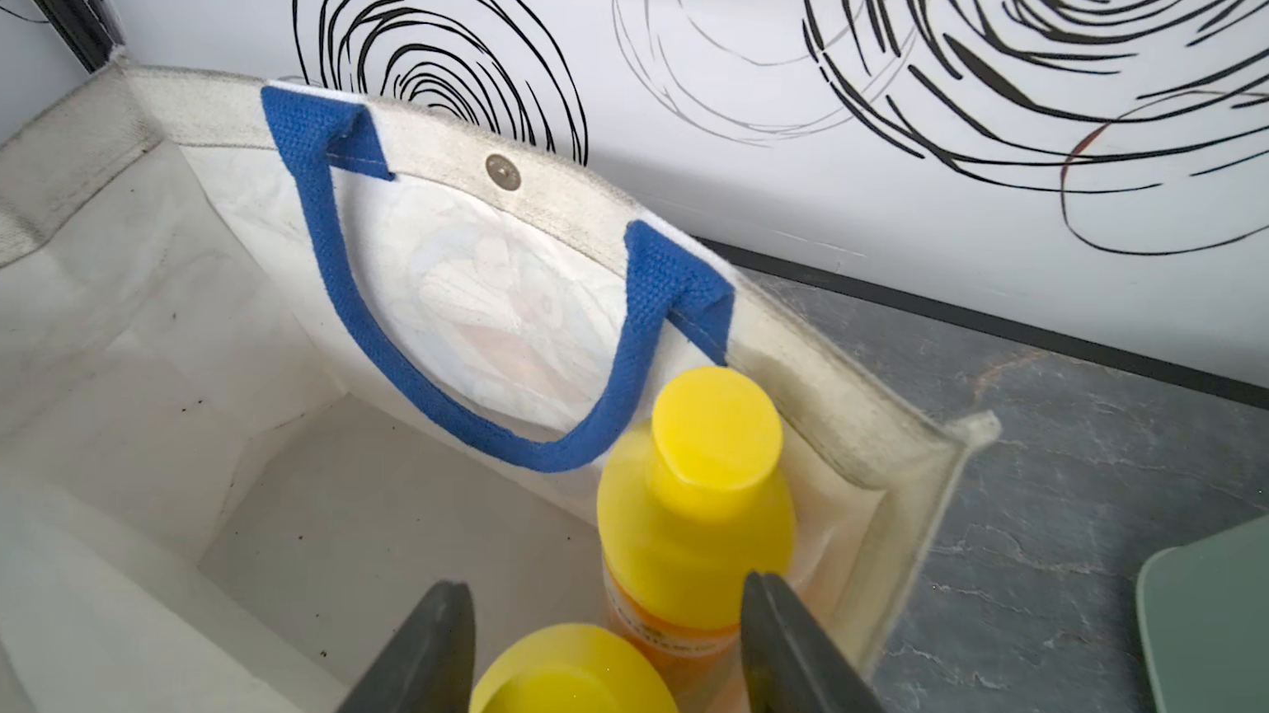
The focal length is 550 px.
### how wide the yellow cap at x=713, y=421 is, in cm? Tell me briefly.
Something like 2.7 centimeters.

